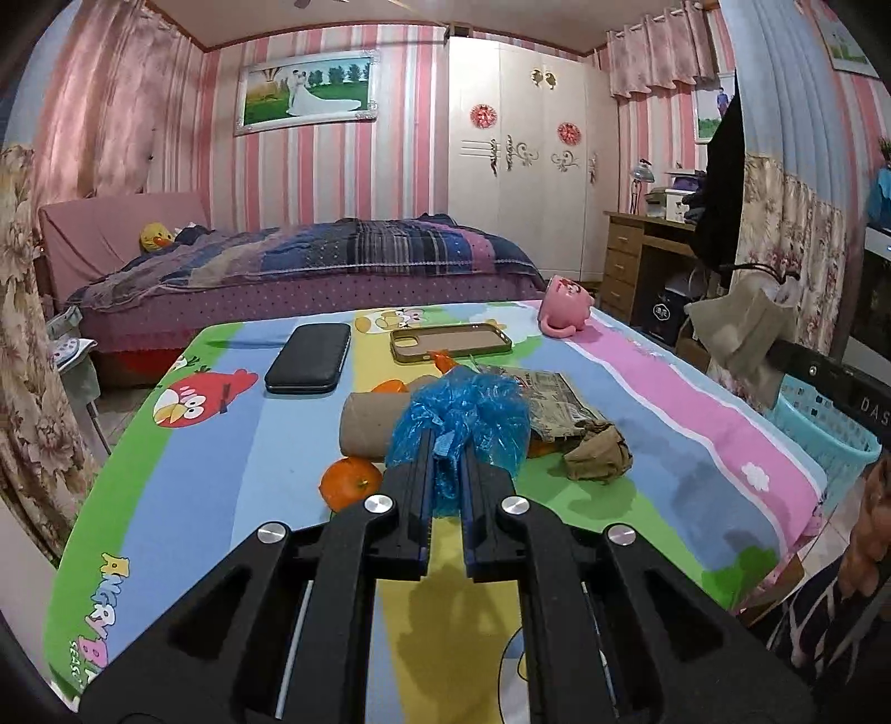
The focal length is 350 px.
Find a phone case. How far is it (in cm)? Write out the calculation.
Location: (449, 343)
Endpoints: (390, 347), (509, 338)
Size in the image = √((509 - 390)² + (347 - 338)²) = 119 px
Physical size ≈ 15.7 cm
Distance from the camera = focal length · physical size / size in the image = 350 · 15.7 / 119 = 46.2 cm
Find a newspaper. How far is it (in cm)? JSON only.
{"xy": [557, 407], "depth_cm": 27.8}
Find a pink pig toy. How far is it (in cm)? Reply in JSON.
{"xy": [566, 307], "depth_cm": 48.0}
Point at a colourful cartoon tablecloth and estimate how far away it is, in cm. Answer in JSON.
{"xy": [223, 463], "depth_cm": 22.8}
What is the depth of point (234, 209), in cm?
254.5
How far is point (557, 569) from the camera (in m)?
0.05
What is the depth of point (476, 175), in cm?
235.8
